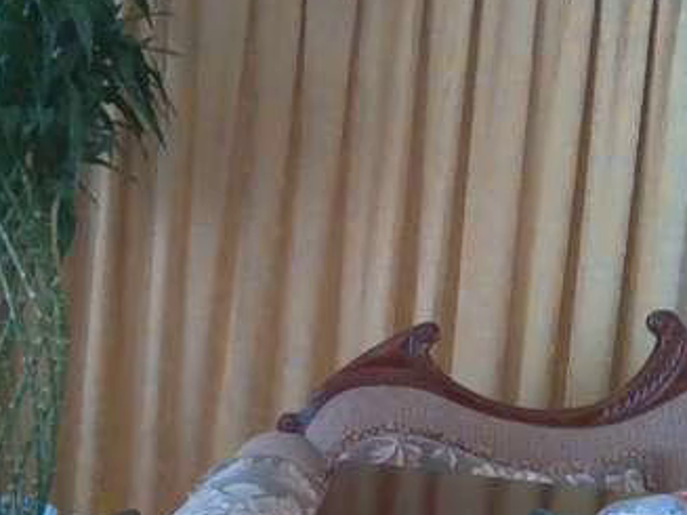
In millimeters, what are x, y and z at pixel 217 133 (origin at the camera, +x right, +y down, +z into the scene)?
(-393, -382, 2594)

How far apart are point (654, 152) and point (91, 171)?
1.67 metres

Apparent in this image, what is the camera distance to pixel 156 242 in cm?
258.6

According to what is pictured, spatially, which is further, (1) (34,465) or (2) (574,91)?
(2) (574,91)

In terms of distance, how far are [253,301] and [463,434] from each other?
932mm

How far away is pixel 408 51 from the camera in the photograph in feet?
8.39

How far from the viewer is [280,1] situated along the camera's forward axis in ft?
8.49

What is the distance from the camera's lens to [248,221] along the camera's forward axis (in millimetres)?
2587

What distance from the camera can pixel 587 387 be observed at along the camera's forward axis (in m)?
2.46

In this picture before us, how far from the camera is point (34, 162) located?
192.1cm

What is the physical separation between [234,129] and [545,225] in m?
0.99

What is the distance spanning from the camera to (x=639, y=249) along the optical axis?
8.058 ft

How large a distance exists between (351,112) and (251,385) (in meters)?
0.90

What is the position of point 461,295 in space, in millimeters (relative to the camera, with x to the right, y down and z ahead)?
(356, 119, 2530)

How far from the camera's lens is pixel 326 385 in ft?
6.64

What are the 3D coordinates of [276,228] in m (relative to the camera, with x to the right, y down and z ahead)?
(-0.210, -0.088, 2.582)

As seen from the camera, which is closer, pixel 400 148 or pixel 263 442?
pixel 263 442

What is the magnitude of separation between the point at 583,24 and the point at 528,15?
0.16 metres

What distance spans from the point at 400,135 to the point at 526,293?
0.61 m

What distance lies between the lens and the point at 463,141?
2550mm

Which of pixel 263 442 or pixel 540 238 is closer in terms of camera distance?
pixel 263 442
